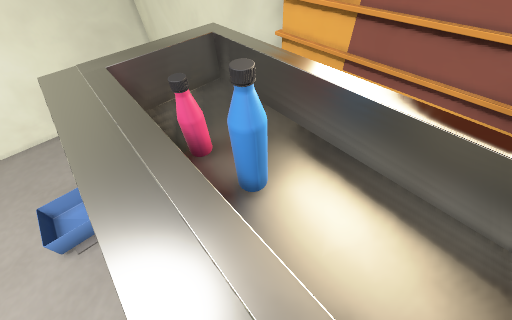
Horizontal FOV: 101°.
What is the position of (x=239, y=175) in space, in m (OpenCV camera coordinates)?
(-0.030, 0.028, 0.390)

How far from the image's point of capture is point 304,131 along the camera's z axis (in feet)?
1.73

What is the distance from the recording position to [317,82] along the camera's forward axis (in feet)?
1.42

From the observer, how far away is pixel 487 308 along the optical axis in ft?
0.93

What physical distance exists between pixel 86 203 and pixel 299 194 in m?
0.42

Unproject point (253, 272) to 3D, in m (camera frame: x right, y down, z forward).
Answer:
(-0.002, 0.104, 0.197)

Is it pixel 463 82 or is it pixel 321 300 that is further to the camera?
pixel 463 82

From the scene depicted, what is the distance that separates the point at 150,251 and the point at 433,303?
0.42 m

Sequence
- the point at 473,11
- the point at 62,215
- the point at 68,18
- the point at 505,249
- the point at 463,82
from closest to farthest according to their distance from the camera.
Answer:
1. the point at 505,249
2. the point at 473,11
3. the point at 463,82
4. the point at 62,215
5. the point at 68,18

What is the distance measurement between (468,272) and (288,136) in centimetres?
38.1

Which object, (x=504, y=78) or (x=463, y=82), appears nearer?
(x=504, y=78)

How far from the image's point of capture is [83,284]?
1125 mm

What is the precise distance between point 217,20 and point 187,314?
47.01 inches

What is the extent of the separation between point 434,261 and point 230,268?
0.32 m

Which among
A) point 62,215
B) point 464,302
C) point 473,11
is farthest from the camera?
point 62,215

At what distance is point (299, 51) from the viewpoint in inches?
28.20

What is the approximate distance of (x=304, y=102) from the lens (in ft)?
1.60

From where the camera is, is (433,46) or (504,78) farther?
(433,46)

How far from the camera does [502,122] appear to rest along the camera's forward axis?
433 millimetres

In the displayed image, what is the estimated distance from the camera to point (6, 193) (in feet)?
5.05

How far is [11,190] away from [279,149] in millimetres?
2140

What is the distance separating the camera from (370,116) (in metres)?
0.38

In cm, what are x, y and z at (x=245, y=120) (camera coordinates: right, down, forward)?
(-1.4, -5.4, 28.9)
